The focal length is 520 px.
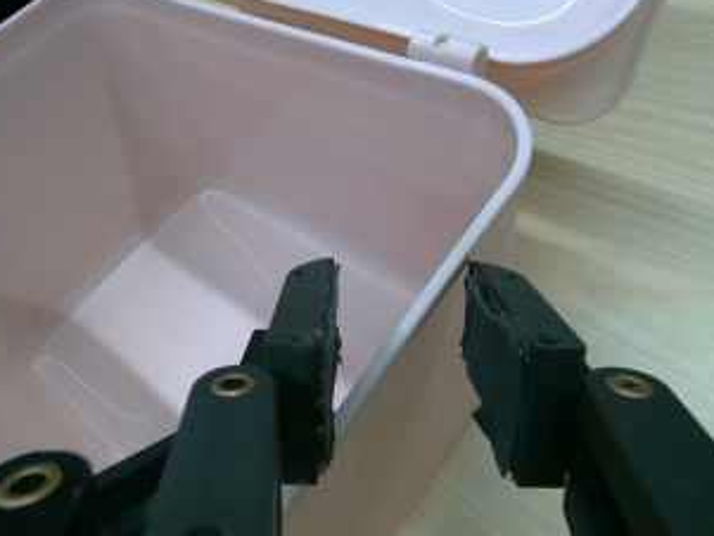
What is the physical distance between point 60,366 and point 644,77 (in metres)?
0.350

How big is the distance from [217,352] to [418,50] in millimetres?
171

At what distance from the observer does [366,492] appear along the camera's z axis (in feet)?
0.361

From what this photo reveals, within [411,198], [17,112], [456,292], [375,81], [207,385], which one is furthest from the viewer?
[17,112]

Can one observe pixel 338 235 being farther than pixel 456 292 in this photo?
Yes

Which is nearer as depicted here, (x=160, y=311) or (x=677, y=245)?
(x=677, y=245)

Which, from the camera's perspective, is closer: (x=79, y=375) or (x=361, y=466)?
(x=361, y=466)

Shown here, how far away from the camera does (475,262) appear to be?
0.092 metres

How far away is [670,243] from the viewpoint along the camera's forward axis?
0.756 feet

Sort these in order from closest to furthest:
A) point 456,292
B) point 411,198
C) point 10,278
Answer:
point 456,292, point 411,198, point 10,278

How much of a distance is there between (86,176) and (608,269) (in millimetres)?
252

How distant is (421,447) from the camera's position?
0.149 meters

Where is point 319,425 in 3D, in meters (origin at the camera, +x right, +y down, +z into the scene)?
(-0.005, 0.023, 0.074)

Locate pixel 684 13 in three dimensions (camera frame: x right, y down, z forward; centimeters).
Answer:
(19.7, -15.3, 30.8)

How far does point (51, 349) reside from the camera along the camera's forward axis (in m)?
0.267

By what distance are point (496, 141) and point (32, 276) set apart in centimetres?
23.2

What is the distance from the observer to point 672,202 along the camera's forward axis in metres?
0.241

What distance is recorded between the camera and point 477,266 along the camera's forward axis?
9.1cm

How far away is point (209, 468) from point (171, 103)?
232 millimetres

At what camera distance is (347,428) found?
0.079 m

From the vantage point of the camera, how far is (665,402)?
65mm

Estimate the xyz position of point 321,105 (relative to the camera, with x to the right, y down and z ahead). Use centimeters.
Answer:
(-1.2, -5.6, 17.8)

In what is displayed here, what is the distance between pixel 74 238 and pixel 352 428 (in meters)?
0.234
